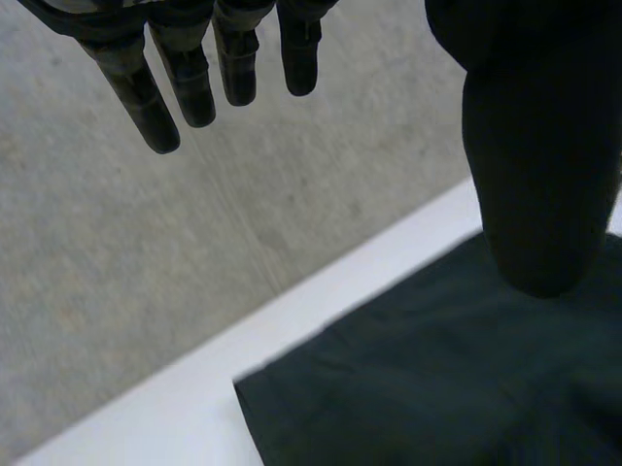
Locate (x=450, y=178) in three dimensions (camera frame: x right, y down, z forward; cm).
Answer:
(31.0, -13.0, 85.2)

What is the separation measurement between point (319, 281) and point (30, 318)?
1.485ft

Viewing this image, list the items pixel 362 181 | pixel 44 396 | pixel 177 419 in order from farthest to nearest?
pixel 362 181
pixel 44 396
pixel 177 419

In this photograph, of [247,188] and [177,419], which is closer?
[177,419]

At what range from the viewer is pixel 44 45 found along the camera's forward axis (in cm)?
53.9

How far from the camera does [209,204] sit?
2.130 feet

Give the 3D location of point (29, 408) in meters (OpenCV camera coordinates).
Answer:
(-0.424, 0.259, 0.568)

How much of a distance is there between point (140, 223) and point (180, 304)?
149mm

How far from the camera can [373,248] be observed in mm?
729

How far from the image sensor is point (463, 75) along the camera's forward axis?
849 millimetres

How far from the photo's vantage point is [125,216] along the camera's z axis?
1.966 feet

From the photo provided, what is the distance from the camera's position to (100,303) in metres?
0.59

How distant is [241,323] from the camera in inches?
26.32

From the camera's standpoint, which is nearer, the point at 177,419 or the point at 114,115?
the point at 177,419

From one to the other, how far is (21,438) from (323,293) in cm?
50.2

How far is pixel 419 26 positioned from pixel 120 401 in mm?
896

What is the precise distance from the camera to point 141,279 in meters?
0.62
